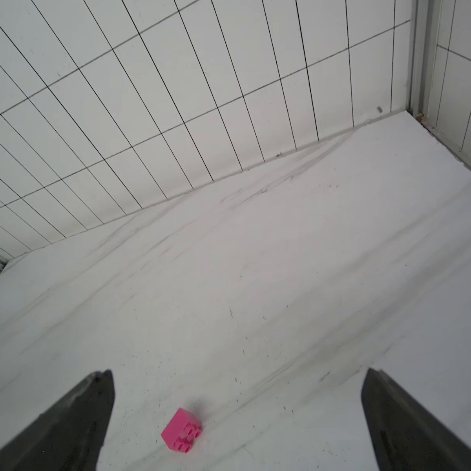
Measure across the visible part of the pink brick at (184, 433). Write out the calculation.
True size ≈ 3.6 cm
Opposite edges: (168, 422), (194, 440)
Size in pixels = √((194 - 168)² + (440 - 422)²) = 32 px
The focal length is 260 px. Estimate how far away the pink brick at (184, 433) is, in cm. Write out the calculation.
Distance from the camera = focal length · true size / size in pixels = 260 · 3.6 / 32 = 29.2 cm
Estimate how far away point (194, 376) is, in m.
0.348
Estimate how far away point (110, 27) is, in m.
0.449
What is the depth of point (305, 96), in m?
0.532
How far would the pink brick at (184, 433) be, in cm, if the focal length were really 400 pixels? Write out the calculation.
Distance from the camera = focal length · true size / size in pixels = 400 · 3.6 / 32 = 45.0 cm
